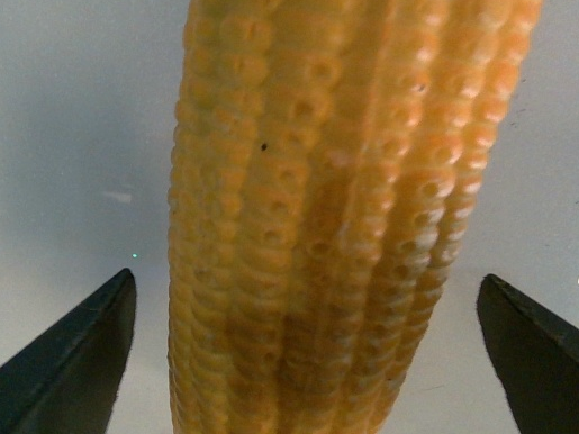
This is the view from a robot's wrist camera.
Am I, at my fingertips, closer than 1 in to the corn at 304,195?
nope
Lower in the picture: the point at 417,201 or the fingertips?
the fingertips
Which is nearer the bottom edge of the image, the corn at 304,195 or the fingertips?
the fingertips
